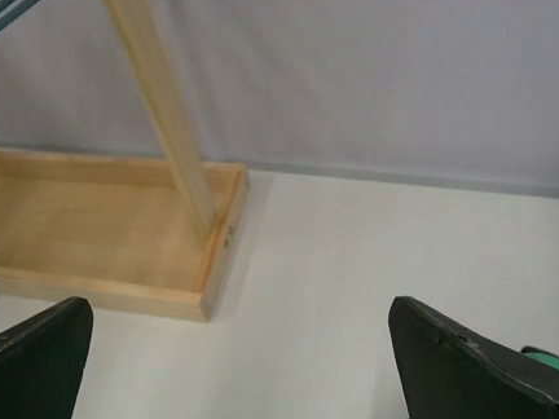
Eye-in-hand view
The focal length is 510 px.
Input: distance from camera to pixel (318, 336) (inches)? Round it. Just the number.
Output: 24
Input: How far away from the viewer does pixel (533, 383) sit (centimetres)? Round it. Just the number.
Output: 9
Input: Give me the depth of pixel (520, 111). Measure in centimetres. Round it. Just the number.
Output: 67
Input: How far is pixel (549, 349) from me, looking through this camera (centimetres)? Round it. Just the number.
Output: 57
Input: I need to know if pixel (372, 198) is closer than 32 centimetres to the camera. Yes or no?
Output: No.
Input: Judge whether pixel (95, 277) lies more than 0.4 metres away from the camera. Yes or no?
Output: Yes.
